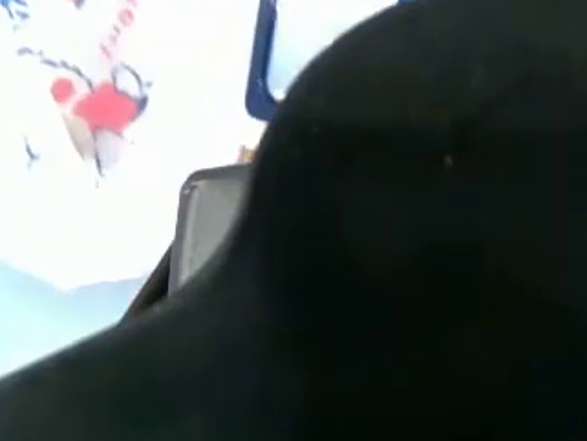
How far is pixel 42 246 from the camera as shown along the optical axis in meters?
0.394

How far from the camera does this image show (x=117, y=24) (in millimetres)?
414

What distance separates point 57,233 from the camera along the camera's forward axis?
39.5 centimetres

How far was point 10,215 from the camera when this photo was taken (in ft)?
1.304

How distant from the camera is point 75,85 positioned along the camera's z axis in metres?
0.422

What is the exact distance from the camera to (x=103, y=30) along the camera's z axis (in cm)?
41.7
